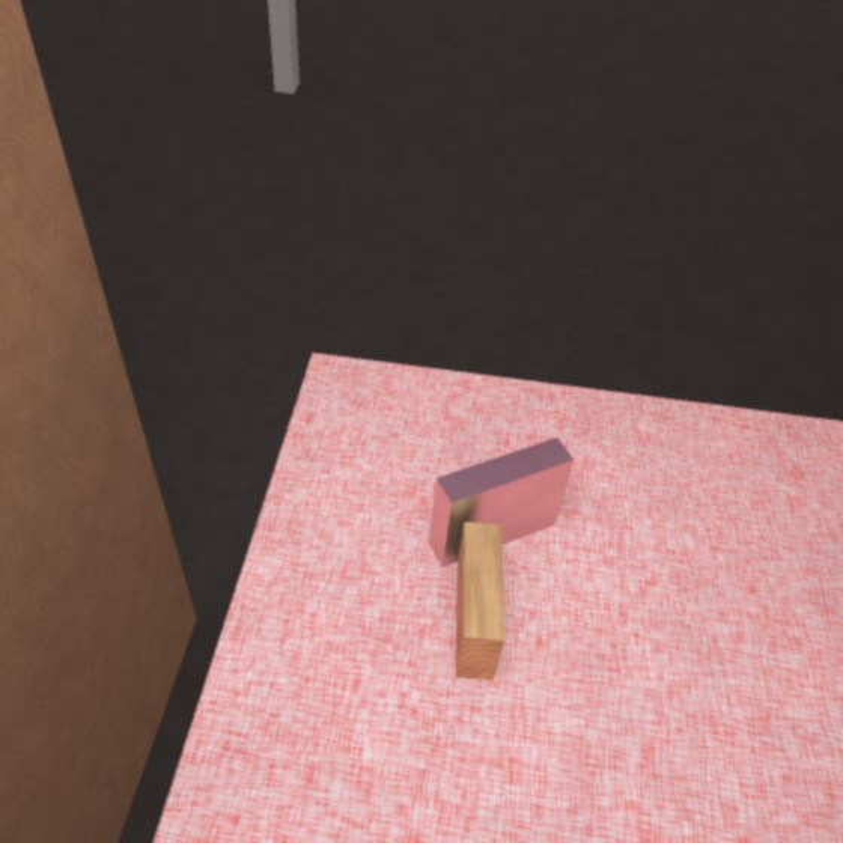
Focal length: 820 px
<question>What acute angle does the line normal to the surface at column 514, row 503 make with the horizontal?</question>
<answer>about 0 deg</answer>
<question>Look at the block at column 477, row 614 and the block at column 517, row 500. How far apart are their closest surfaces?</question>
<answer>about 0.5 centimeters</answer>
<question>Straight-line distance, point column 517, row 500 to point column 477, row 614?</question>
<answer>about 13.6 centimeters</answer>
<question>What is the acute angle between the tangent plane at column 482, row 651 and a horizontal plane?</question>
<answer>about 90 deg</answer>
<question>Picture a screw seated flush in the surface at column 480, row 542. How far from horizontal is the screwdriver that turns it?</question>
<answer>about 90 deg</answer>
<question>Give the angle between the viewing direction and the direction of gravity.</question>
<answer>about 43 deg</answer>
